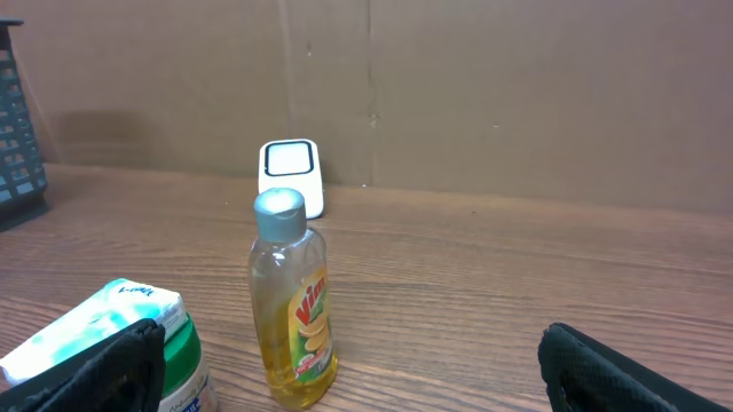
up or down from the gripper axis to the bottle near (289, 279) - down
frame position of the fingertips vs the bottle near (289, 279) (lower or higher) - lower
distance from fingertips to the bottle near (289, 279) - 14.7 cm
